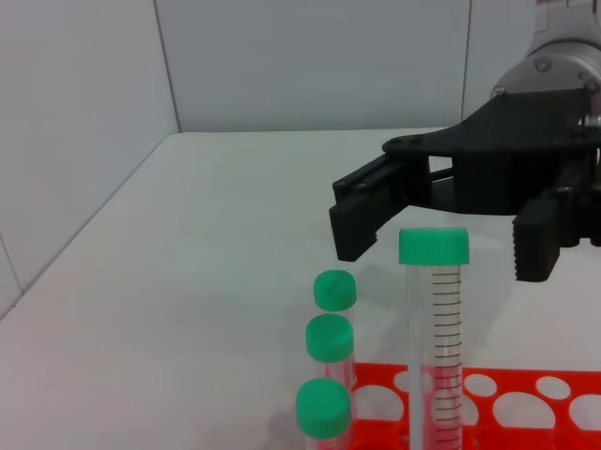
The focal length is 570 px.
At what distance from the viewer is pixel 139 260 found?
521 mm

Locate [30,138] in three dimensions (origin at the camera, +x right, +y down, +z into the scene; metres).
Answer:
(-0.222, -0.076, 0.488)

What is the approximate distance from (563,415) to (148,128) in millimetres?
575

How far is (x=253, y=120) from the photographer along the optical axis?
786 mm

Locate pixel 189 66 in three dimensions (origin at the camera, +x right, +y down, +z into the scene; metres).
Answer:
(-0.138, -0.213, 0.755)

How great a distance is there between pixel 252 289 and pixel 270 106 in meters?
0.368

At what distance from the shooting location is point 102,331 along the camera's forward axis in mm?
441

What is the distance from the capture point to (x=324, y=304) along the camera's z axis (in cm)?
27.3

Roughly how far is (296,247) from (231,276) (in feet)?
0.226

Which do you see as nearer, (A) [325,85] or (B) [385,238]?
(B) [385,238]

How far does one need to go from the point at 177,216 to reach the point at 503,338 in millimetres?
335

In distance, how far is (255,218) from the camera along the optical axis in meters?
0.574

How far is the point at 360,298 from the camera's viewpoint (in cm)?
45.6

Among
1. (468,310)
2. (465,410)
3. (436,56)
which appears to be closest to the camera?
(465,410)

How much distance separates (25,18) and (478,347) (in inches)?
17.26

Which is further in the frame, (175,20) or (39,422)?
(175,20)

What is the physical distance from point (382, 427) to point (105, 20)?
50.6cm

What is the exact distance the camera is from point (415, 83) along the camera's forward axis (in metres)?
0.737

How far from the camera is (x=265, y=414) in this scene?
36.3cm

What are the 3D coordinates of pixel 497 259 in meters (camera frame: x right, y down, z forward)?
(0.173, 0.027, 0.490)

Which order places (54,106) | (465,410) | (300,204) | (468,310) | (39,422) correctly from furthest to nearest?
1. (300,204)
2. (54,106)
3. (468,310)
4. (39,422)
5. (465,410)

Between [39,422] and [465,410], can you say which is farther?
[39,422]

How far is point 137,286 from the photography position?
0.487m
